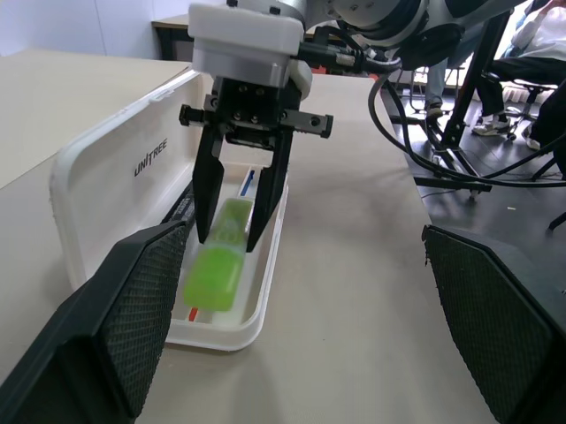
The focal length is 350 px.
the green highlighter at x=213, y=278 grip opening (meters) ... 0.030
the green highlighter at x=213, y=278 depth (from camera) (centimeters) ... 21.2
